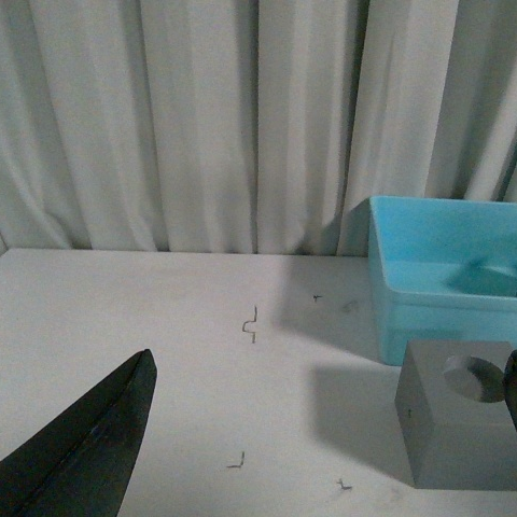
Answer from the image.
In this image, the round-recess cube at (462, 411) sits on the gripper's right.
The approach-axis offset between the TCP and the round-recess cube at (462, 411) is 13.7 cm.
